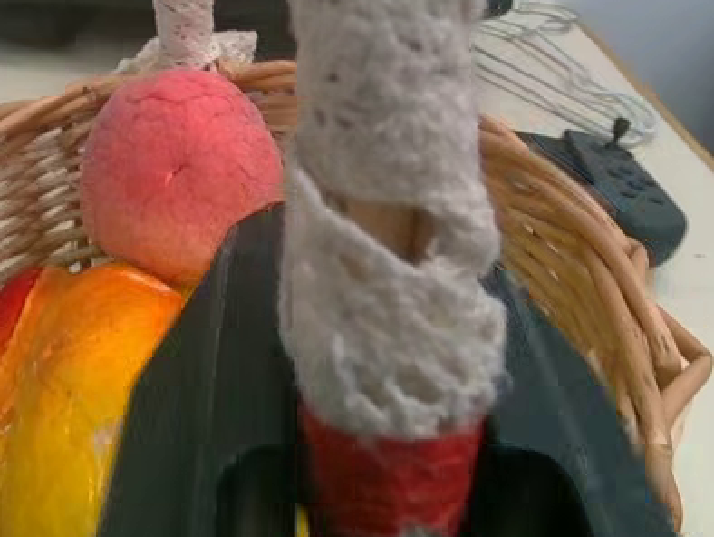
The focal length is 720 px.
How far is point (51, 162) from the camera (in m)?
0.228
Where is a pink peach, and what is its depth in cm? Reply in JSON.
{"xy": [182, 156], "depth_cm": 17.1}
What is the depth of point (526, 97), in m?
0.505
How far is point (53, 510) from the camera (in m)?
0.128
